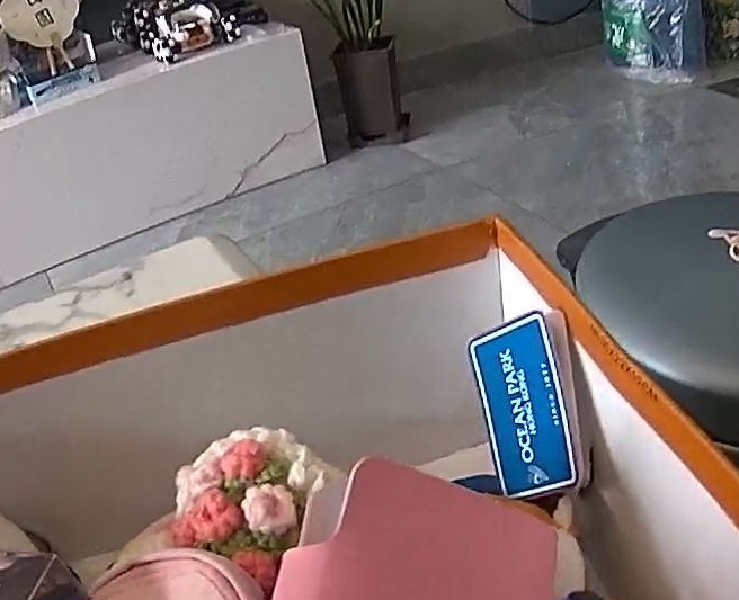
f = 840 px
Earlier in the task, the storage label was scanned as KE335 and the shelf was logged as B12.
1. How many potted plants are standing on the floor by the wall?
One
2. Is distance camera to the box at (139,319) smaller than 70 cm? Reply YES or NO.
YES
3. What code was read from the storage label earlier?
The storage label was scanned as KE335.
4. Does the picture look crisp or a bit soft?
A bit soft
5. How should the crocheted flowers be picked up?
Gently, without crushing the blooms
